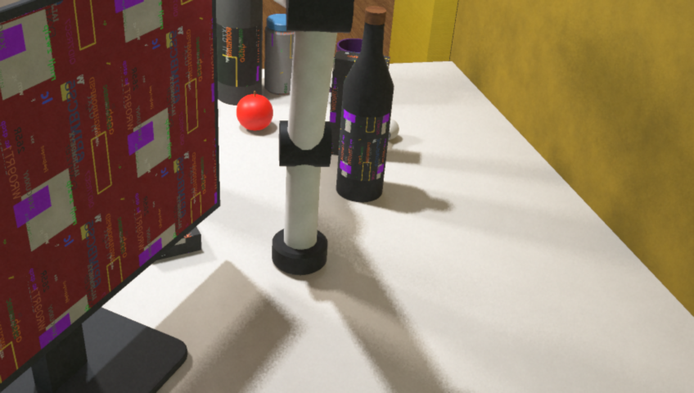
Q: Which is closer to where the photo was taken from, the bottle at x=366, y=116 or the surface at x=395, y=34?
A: The bottle at x=366, y=116
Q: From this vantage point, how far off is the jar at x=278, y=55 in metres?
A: 1.48 meters
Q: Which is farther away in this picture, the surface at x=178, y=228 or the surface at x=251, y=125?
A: The surface at x=251, y=125
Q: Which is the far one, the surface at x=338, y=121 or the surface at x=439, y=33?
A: The surface at x=439, y=33
